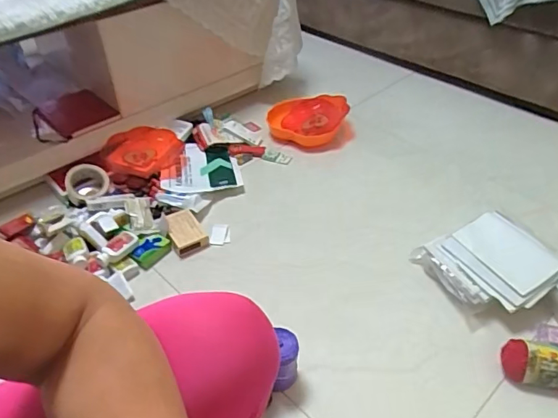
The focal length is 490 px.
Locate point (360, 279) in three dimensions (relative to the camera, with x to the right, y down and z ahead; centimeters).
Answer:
(17.5, 15.2, 105.0)

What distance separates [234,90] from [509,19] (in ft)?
2.850

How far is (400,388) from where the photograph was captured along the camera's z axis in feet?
2.844

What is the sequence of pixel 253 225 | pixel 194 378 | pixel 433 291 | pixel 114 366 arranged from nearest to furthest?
1. pixel 114 366
2. pixel 194 378
3. pixel 433 291
4. pixel 253 225

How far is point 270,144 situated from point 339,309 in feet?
2.098

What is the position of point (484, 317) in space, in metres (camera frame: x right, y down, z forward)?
(0.396, 0.210, 0.943)

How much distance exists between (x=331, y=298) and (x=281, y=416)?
0.264 m

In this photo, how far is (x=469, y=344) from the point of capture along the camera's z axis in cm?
91.3

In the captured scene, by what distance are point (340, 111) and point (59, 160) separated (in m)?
0.796

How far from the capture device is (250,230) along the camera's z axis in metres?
1.155

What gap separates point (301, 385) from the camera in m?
0.855

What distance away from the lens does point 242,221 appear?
1.179 meters

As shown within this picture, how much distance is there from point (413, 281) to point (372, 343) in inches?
8.05

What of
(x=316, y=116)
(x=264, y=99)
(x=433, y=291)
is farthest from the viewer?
(x=264, y=99)

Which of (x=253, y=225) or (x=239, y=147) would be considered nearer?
(x=253, y=225)

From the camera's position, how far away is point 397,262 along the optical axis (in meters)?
1.086

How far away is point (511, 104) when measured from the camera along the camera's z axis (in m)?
1.608

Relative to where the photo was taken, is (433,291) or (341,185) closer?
(433,291)

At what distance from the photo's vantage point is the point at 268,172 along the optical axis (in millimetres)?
1357

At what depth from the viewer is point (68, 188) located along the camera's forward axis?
1.224 meters

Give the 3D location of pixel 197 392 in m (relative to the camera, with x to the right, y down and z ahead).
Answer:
(-0.057, 0.130, 0.346)

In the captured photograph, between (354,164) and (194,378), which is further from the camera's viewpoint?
(354,164)

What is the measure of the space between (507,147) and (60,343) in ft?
4.847
